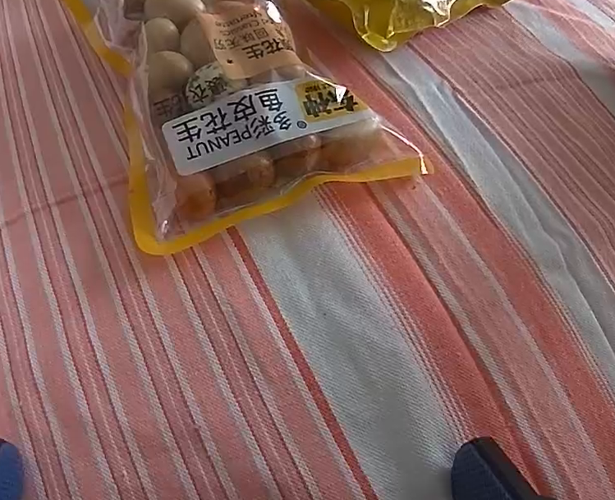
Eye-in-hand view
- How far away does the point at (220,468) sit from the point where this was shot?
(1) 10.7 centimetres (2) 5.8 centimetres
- (1) 10.7 centimetres
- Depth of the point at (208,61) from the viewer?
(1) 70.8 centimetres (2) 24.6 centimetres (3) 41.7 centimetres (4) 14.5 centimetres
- (4) 14.5 centimetres
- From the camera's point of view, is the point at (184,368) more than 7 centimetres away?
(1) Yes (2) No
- (1) Yes
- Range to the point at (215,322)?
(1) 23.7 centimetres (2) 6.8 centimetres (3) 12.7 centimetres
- (3) 12.7 centimetres
